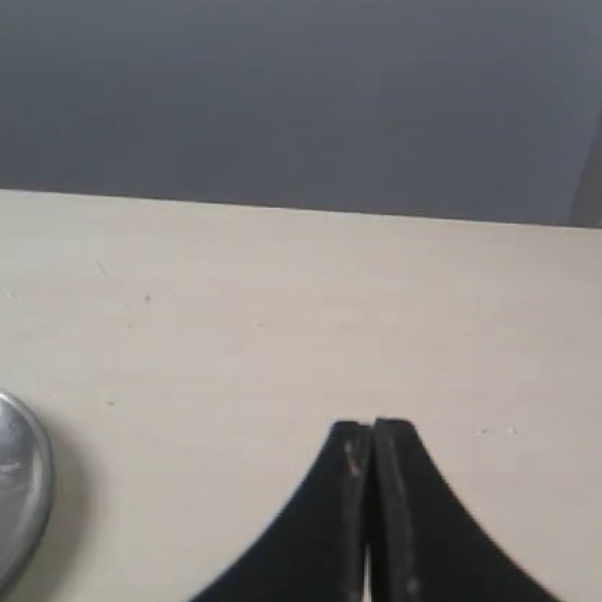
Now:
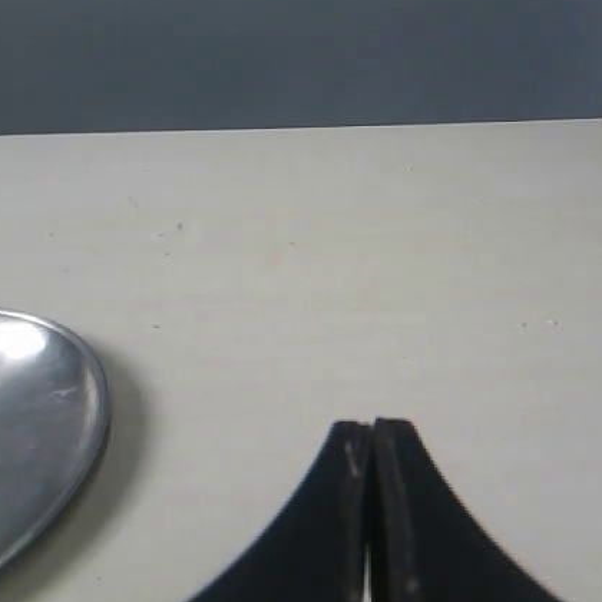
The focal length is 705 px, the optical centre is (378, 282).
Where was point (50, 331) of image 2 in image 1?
[1, 401]
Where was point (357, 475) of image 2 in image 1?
on the gripper
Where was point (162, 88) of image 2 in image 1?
[146, 155]
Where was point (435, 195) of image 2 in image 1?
[405, 290]
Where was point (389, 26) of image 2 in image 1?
[374, 119]
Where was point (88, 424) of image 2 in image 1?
[29, 504]
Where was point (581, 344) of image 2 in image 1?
[539, 457]
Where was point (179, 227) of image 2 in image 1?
[148, 299]
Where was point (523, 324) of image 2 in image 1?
[484, 431]
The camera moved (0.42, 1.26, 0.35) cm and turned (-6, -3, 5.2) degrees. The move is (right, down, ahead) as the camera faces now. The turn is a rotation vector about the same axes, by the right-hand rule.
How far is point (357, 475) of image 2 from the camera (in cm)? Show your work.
Same point in image 1: it moves with the camera, so can't triangulate
Depth by eye: about 9.5 cm
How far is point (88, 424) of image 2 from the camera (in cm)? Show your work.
Same point in image 1: (29, 504)
Lens distortion: small
Corrected for the turn = (29, 504) rotated by (6, 3, -5.2) degrees = (100, 448)
Shift in y = 448 - 424 = 24 px
Pixels from centre = 448 - 282 = 166 px
Depth = (focal length * move down - pixels from centre * move ahead) / shift = (705 * 1.26 - 166 * 0.35) / 24 = (888.3 - 58.1) / 24 = 830.2 / 24 = 34.6 cm
